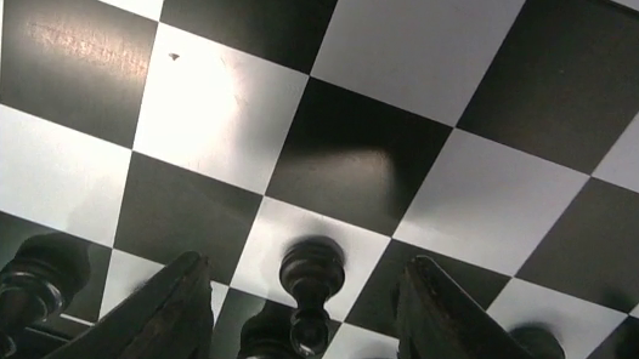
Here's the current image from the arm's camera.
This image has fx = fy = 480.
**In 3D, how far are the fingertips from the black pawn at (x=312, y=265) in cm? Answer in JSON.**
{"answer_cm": 1.3}

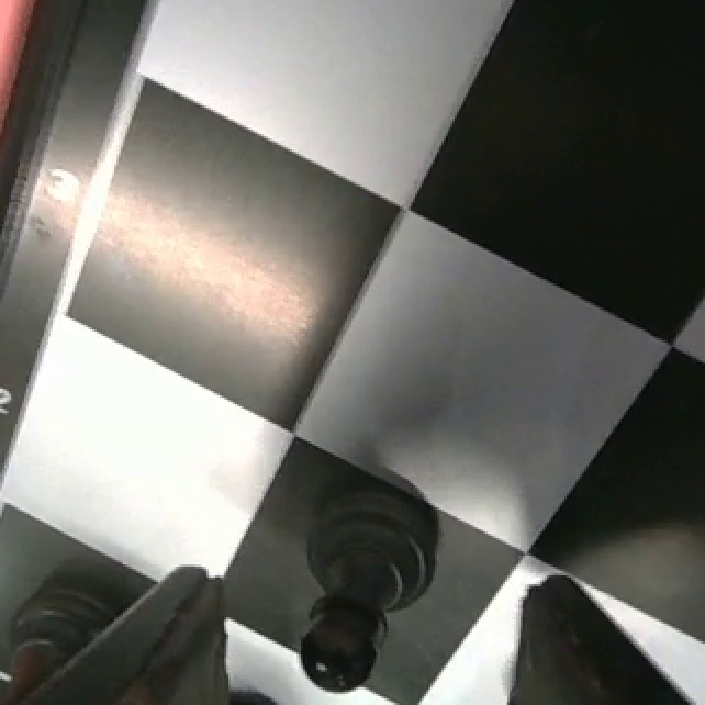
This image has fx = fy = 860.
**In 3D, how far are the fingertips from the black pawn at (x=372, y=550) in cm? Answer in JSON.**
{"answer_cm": 0.9}

